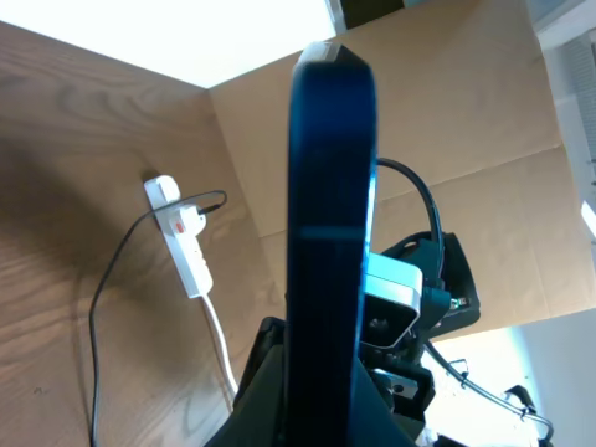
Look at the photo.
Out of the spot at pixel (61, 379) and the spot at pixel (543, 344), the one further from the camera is the spot at pixel (543, 344).
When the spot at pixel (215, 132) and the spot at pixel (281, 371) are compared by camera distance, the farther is the spot at pixel (215, 132).
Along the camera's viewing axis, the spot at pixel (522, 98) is 0.89 m out.
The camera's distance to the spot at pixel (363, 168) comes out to 0.05 m.
